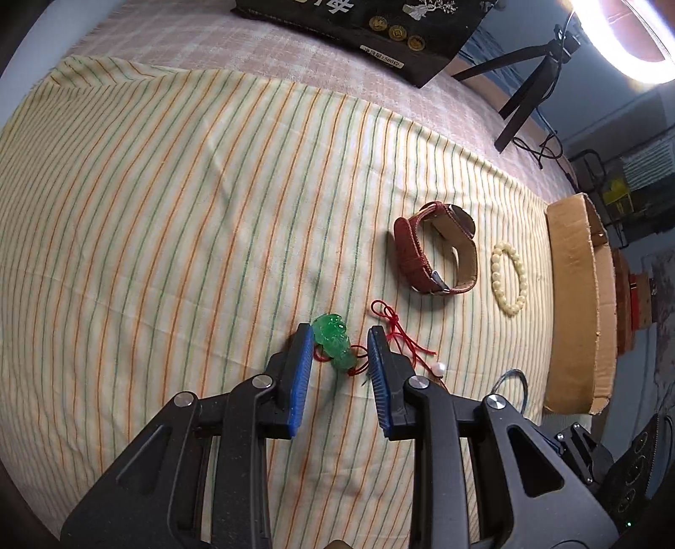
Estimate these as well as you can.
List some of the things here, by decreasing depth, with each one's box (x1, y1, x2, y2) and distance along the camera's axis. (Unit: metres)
beige bead bracelet: [491, 242, 529, 317]; 0.193 m
brown leather watch: [394, 202, 478, 295]; 0.155 m
red string bracelet: [314, 299, 447, 390]; 0.140 m
green jade pendant: [312, 314, 356, 371]; 0.126 m

